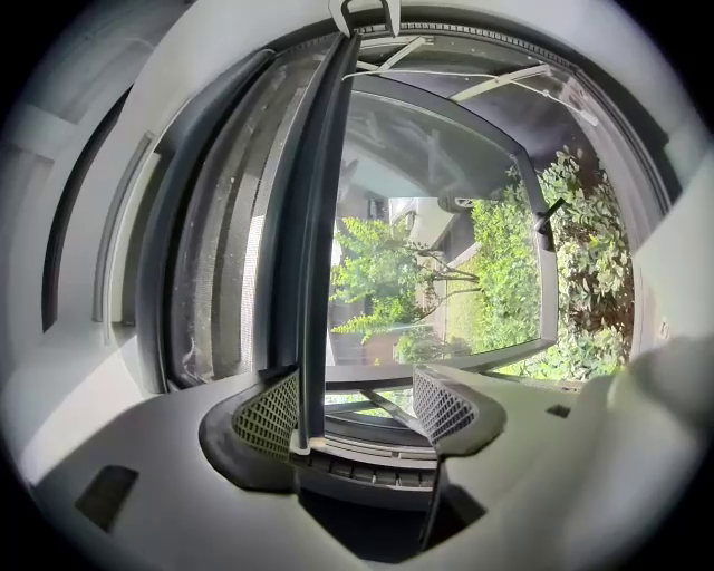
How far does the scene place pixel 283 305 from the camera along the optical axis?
0.105m

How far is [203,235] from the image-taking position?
16.7cm
